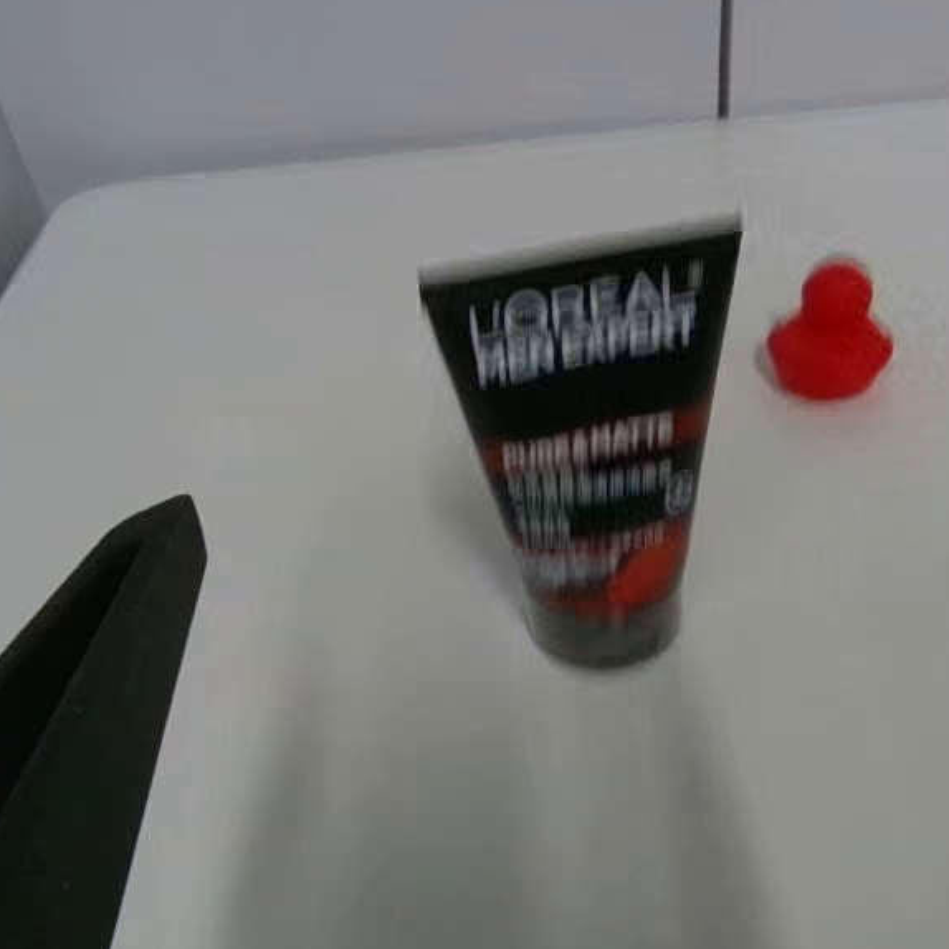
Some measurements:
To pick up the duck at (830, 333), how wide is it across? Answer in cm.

About 4.1 centimeters.

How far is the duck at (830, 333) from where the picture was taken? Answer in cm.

About 39.5 centimeters.

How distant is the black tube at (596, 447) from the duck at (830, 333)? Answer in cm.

About 16.5 centimeters.

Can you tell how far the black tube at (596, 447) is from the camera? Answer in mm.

About 272 millimeters.

